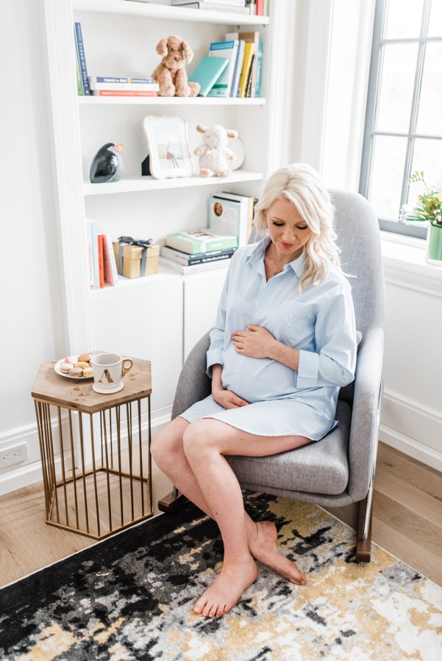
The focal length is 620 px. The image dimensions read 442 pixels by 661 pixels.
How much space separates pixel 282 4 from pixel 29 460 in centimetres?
196

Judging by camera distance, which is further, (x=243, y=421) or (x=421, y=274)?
(x=421, y=274)

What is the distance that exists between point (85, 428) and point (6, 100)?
1169 mm

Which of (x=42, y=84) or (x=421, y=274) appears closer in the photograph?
(x=42, y=84)

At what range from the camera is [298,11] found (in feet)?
8.08

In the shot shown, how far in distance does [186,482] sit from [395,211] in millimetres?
1575

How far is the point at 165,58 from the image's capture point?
2211mm

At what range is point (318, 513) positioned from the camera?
2.12m

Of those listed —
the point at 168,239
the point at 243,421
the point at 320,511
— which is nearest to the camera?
the point at 243,421

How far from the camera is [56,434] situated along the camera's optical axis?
2314 millimetres

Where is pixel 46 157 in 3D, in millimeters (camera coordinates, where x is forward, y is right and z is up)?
(1991, -559, 556)

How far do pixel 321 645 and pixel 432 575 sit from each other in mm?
452

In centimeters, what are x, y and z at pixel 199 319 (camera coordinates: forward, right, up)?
(254, -9, 5)

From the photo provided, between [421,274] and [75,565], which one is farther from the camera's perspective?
[421,274]

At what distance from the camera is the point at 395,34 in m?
2.54

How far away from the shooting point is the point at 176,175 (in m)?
2.38

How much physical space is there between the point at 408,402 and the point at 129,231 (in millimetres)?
1310

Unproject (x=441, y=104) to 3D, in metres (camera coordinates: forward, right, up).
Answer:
(2.46, 0.88, 0.90)

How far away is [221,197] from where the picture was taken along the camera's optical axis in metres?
2.66

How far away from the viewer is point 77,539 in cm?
199

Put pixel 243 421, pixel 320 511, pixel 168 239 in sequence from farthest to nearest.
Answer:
pixel 168 239, pixel 320 511, pixel 243 421

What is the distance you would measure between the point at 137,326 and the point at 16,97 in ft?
2.96

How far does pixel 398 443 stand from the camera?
8.30 feet
